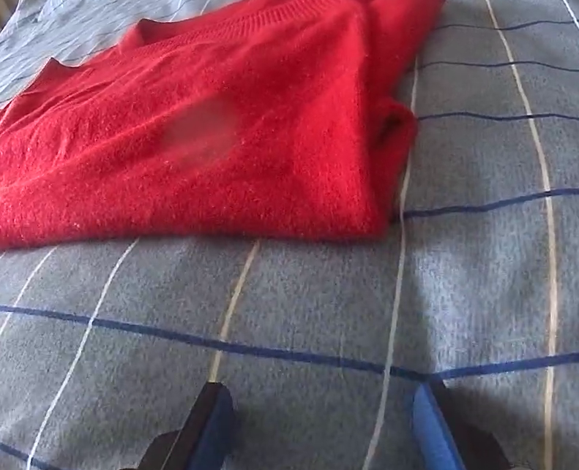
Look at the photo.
nearer the camera? the point at (341, 112) or the point at (571, 154)
Answer in a sentence.
That would be the point at (571, 154).
i need the depth for the point at (394, 463)
Answer in a sentence.
The point at (394, 463) sits about 8.8cm away.
Need depth of the point at (40, 378) from the camera. Tell me briefly.
Maybe 13.5cm.
If you measured from the camera, would the point at (262, 218) or the point at (384, 464) be closer? Answer in a sentence.
It's the point at (384, 464).
What's the z-distance of the point at (274, 352) from the camera? Tell me briefly.
Close to 11.9cm.
